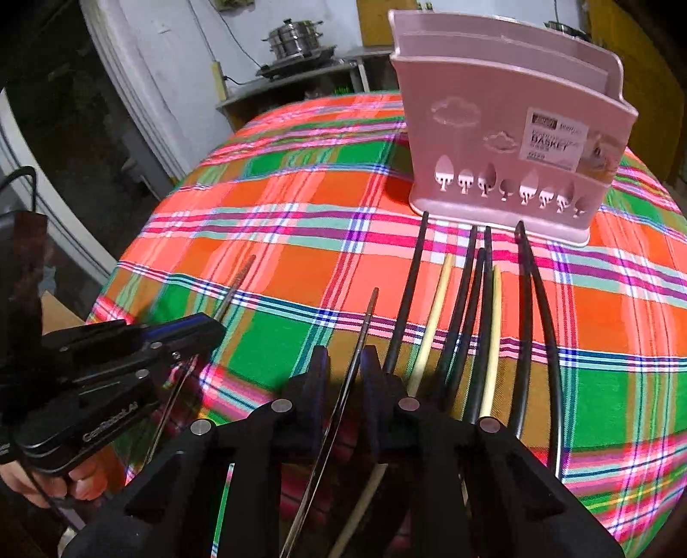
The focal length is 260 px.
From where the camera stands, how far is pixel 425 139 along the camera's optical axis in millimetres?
129

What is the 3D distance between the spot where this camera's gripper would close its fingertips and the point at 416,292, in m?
0.054

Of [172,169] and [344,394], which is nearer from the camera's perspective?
[344,394]

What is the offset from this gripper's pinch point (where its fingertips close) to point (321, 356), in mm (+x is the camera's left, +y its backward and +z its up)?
(10, 22, 8)

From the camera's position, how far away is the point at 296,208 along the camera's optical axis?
205 mm

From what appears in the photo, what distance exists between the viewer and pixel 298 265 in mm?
173

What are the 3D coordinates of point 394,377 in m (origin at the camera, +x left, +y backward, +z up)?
(-0.020, -0.097, -0.034)

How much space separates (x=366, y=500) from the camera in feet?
0.288

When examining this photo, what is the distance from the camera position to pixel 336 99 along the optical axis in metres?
0.401

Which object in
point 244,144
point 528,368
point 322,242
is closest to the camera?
point 528,368

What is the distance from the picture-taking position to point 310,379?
0.300 feet

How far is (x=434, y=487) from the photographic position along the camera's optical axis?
4.5cm

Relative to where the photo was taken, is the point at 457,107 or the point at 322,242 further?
the point at 322,242

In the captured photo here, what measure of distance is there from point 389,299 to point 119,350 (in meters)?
0.170

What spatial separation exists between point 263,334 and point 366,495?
0.347 feet

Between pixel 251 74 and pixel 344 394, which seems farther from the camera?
pixel 251 74

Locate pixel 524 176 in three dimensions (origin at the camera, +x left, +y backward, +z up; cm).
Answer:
(-10.7, -11.8, 6.5)

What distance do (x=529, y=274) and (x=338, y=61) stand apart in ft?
3.870

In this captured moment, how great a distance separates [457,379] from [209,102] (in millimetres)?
1448

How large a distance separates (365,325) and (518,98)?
14.5 cm

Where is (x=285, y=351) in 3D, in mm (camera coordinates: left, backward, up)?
(31, -142, -35)

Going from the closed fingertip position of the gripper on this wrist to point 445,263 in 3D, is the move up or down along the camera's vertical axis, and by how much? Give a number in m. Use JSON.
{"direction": "up", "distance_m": 0.051}

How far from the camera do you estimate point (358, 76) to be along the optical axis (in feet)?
2.757

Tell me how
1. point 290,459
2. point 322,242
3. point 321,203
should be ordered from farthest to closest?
point 321,203
point 322,242
point 290,459

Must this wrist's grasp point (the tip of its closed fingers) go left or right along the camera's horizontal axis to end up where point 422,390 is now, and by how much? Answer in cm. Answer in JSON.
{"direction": "right", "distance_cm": 3.6}

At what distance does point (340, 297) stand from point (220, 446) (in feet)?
0.348

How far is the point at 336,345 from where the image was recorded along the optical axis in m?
0.137
